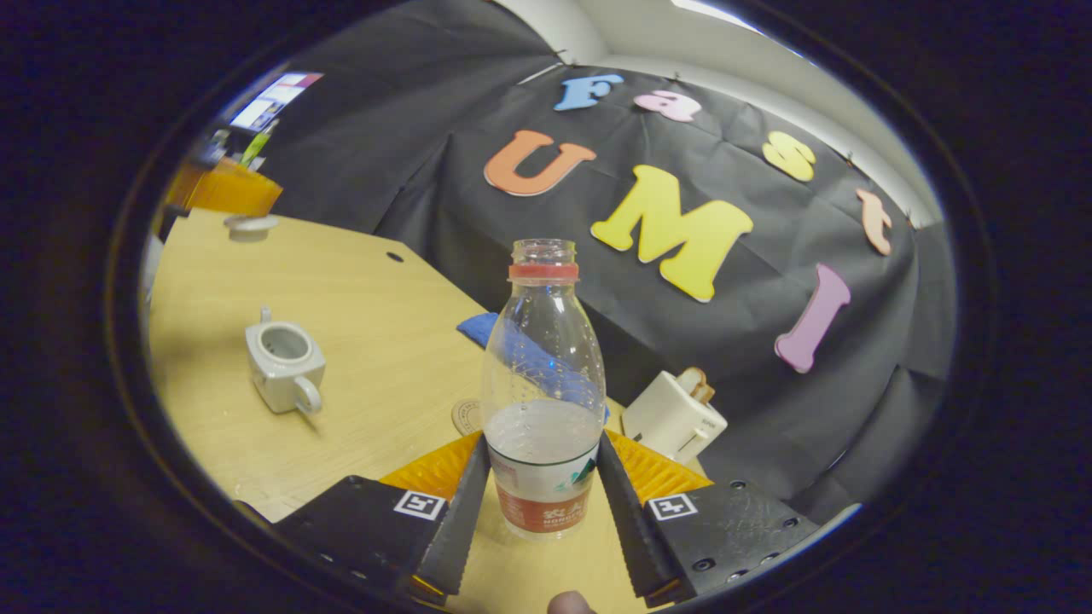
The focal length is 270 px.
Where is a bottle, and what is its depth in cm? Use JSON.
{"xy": [543, 385], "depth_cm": 10.6}
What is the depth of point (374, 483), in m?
0.065
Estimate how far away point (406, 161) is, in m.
0.841
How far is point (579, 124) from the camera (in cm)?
79.4
